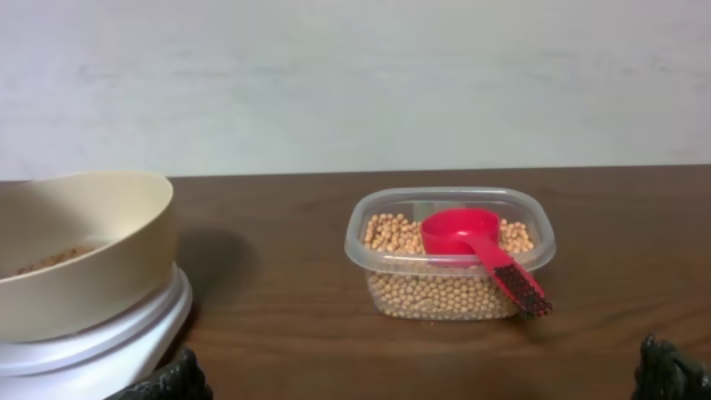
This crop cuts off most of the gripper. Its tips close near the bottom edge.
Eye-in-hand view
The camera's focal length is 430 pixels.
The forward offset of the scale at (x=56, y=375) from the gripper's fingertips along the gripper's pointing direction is 14.6 centimeters.
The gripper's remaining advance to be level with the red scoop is 21.8 centimeters.
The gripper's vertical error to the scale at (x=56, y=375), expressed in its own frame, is 12.9 centimeters down.
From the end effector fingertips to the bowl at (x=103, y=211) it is 39.3 centimeters.
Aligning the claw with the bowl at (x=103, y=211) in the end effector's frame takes 27.2 centimeters left and 6.3 centimeters down.
